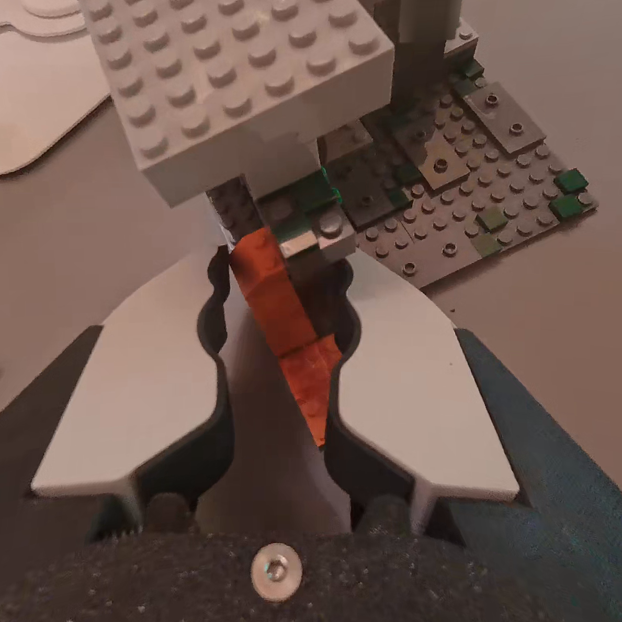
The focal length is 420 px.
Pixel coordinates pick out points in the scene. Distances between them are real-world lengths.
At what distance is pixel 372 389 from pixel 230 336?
91 millimetres

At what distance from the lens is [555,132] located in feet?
0.559

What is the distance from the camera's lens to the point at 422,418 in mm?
76

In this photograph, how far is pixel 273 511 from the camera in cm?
14.2

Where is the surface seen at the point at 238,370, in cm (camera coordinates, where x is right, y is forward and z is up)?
(-2.7, 15.6, -2.1)

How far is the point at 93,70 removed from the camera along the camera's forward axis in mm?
203

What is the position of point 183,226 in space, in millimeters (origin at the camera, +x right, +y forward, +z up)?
(-55, 176, 37)

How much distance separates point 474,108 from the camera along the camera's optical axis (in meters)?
0.167

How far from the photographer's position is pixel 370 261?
0.117 meters

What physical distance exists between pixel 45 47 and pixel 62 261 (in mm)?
133

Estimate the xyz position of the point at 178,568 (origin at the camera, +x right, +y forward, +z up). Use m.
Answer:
(-0.016, 0.050, -0.030)

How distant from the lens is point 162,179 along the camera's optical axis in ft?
0.241

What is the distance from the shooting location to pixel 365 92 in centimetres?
7.7

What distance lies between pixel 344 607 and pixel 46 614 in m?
0.032

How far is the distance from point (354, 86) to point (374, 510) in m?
0.070

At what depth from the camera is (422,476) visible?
0.067m
